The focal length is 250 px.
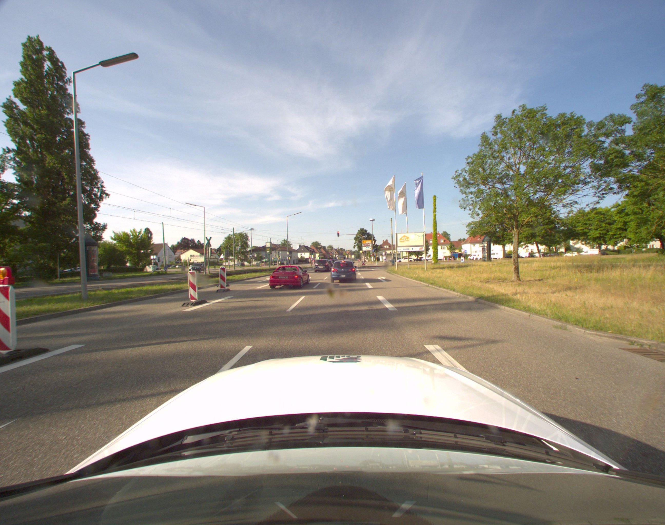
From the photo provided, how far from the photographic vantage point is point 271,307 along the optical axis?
8.19 meters

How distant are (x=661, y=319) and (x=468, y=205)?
14220 mm

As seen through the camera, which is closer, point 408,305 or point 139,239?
point 408,305

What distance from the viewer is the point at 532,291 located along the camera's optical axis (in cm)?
1053

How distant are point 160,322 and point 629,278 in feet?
57.9

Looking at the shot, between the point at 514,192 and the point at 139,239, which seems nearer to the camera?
the point at 514,192

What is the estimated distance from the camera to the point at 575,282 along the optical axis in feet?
39.9

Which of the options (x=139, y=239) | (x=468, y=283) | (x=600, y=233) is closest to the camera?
(x=468, y=283)

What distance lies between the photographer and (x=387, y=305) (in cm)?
813

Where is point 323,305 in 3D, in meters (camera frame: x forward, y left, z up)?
(8.38, 0.46, -1.47)

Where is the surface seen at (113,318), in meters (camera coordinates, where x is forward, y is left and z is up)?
(6.87, 6.19, -1.56)

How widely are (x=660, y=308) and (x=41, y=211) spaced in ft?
174

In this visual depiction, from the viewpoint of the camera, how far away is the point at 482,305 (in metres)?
8.11

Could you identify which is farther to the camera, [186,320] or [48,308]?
[48,308]

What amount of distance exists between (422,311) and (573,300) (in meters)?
5.17

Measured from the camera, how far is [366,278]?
20693 mm

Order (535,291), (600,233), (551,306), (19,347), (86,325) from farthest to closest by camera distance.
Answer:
(600,233)
(535,291)
(551,306)
(86,325)
(19,347)

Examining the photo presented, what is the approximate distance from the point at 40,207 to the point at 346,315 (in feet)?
150

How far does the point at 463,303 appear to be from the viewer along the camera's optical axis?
8431mm

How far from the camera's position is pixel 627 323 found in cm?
522

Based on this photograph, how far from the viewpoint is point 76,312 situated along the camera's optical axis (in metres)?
7.51

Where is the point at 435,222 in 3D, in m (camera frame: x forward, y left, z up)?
(42.51, -16.77, 6.50)

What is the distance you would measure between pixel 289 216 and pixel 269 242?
1513cm
